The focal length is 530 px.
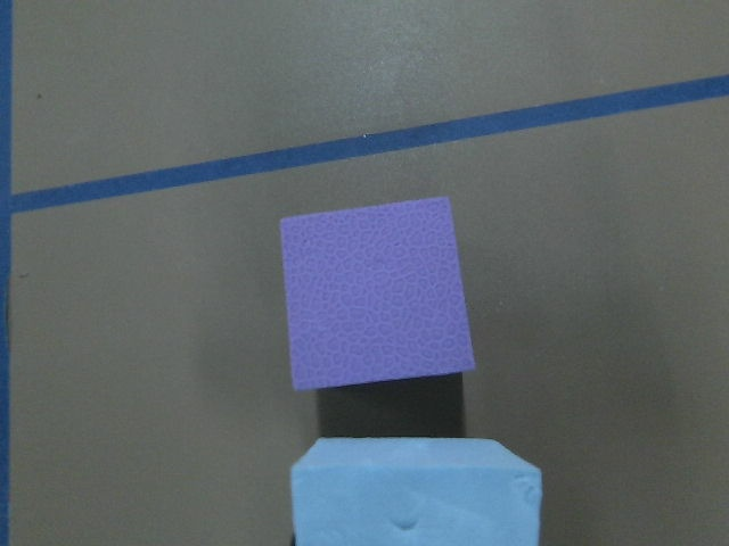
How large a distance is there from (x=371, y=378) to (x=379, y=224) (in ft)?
0.172

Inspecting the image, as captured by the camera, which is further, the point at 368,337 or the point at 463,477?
the point at 368,337

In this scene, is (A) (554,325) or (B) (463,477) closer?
(B) (463,477)

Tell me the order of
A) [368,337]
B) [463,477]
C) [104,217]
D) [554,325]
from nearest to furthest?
[463,477] < [368,337] < [554,325] < [104,217]

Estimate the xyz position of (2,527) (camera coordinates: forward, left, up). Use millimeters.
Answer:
(236, 164, -116)

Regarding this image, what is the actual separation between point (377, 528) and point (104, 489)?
0.163m

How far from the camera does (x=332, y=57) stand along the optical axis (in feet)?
0.857

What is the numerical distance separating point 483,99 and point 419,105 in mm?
30

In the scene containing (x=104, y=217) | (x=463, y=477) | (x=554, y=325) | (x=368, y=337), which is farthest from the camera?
(x=104, y=217)

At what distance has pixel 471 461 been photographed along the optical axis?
135 millimetres

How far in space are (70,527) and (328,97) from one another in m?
0.231

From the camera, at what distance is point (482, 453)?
144 mm

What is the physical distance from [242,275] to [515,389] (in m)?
0.133

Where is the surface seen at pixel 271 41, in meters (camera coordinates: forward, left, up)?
(0.266, 0.047, 0.117)

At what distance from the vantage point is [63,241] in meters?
0.258

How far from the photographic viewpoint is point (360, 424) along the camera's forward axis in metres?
0.229

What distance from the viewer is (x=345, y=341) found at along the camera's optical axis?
0.176 m

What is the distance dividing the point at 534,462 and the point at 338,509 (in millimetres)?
120

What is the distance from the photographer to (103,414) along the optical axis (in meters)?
0.241

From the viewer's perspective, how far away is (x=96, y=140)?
266 millimetres

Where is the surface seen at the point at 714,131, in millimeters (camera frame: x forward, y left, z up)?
(237, -158, 63)

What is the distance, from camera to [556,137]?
0.243m

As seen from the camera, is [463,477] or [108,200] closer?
[463,477]
